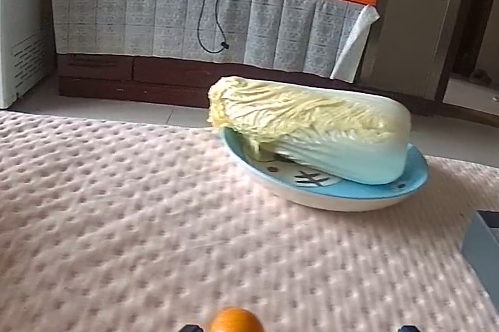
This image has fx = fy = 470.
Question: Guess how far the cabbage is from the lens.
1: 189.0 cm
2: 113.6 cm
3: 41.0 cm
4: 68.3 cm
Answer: 3

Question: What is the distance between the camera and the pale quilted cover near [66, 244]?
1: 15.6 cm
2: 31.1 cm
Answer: 2

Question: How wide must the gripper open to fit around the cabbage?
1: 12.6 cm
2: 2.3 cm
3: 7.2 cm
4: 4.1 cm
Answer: 3

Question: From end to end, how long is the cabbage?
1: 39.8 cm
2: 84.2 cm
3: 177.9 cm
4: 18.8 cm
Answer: 4

